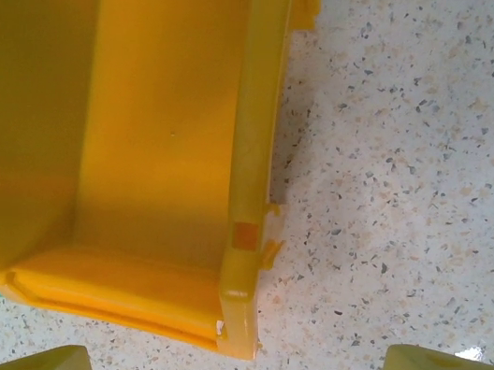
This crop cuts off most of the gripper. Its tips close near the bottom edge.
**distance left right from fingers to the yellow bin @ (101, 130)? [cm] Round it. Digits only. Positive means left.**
+7

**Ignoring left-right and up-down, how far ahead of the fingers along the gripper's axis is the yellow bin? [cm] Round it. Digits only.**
12

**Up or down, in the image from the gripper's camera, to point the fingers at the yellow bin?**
up

